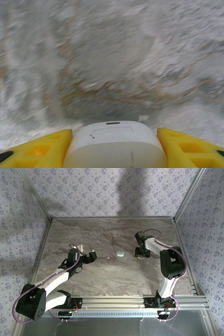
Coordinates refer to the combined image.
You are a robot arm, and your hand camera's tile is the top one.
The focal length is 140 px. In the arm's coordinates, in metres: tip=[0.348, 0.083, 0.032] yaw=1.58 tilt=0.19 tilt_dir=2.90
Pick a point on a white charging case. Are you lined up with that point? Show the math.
White charging case: at (115, 140)
Where the gripper would land: (113, 135)
Gap right in the picture ≈ 0.000 m
Gap up in the picture ≈ 0.013 m, after correcting for the viewing angle (in raw pixels, the point is below the landing spot)
Picture right, in the arm's axes = (cos(yaw), sin(yaw)) = (cos(1.58), sin(1.58)) = (-0.009, 1.000)
Picture up, in the arm's axes = (-sin(yaw), cos(yaw)) = (-1.000, -0.009)
Move = gap right * picture right + gap up * picture up = 0.000 * (-0.009, 1.000) + 0.013 * (-1.000, -0.009) = (-0.013, 0.000) m
New position = tip + move = (0.348, 0.083) + (-0.013, 0.000) = (0.335, 0.083) m
Distance to move = sqrt((-0.013)^2 + 0.000^2) = 0.013 m
Lined up (within 0.02 m)? 0.013 < 0.02, so yes
